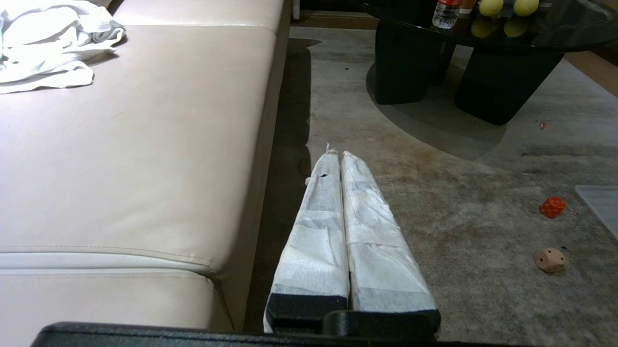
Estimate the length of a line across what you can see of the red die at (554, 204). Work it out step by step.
Real span: about 6.9 cm
Edges: (545, 215), (560, 198)
Span in pixels = sqrt((560 - 545)^2 + (215 - 198)^2) = 23 px
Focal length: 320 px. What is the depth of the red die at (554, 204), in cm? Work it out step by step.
Depth = focal length * real span / span in pixels = 320 * 6.9 / 23 = 96.0 cm
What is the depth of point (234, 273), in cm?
41.1
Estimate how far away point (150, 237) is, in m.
0.375
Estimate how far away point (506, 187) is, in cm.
106.7
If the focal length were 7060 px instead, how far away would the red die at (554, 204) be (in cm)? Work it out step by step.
Depth = focal length * real span / span in pixels = 7060 * 6.9 / 23 = 2118.0 cm
